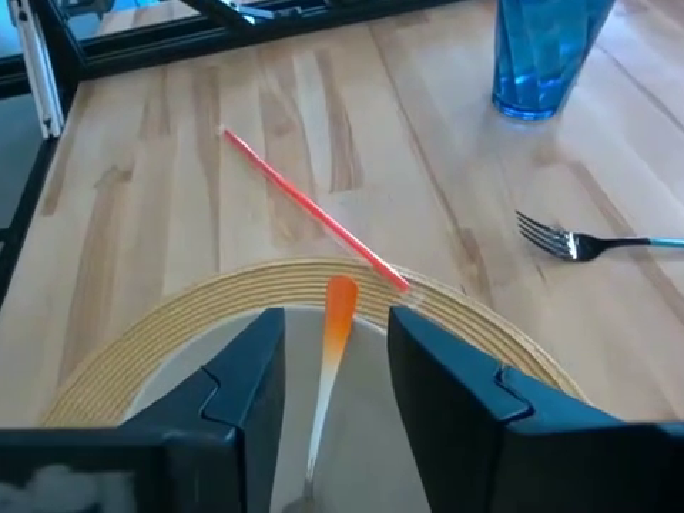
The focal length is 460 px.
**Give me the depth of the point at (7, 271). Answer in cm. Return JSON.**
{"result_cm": 38.1}

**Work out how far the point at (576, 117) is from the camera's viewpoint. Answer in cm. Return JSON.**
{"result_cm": 43.0}

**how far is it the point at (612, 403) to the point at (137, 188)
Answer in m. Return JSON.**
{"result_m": 0.410}

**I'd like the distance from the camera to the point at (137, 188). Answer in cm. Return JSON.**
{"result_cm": 43.0}

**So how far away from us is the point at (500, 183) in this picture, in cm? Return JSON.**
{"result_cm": 39.1}

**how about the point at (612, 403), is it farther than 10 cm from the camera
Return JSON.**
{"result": true}

